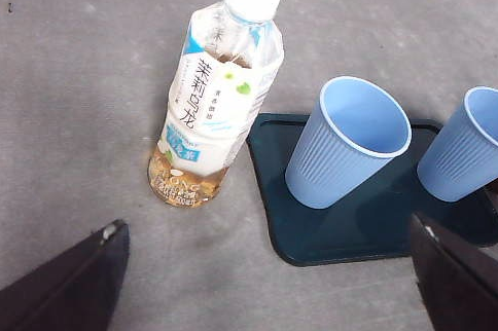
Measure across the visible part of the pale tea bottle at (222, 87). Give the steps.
True span ≈ 6.1 cm
Endpoints: (174, 73), (263, 99)
Span in pixels = √((263 - 174)² + (99 - 73)²) = 93 px
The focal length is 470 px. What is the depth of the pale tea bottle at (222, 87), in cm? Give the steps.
Depth = focal length × true span / span in pixels = 470 × 6.1 / 93 = 30.8 cm
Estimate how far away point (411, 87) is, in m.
0.616
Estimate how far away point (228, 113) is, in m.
0.301
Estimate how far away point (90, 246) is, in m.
0.104
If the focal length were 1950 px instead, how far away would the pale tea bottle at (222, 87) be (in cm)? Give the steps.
Depth = focal length × true span / span in pixels = 1950 × 6.1 / 93 = 127.9 cm
